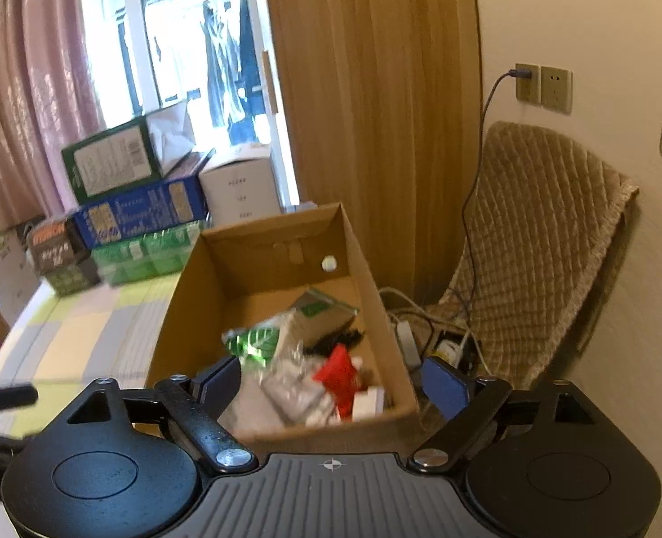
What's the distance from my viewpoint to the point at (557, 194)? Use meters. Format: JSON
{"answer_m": 0.492}
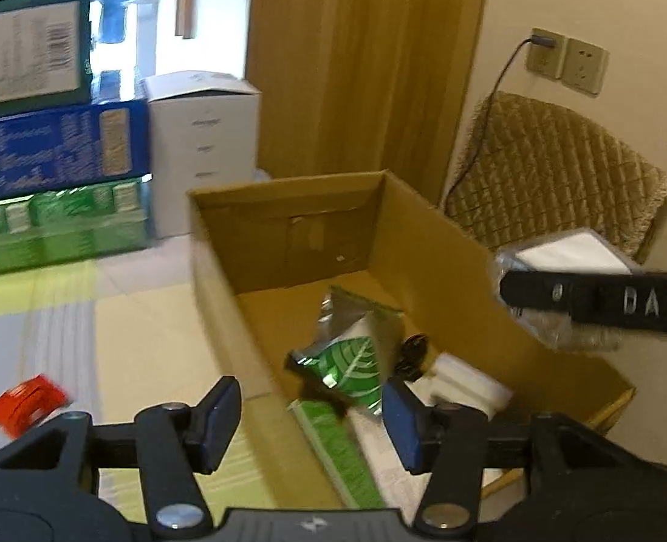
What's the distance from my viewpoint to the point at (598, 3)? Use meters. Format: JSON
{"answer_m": 0.570}
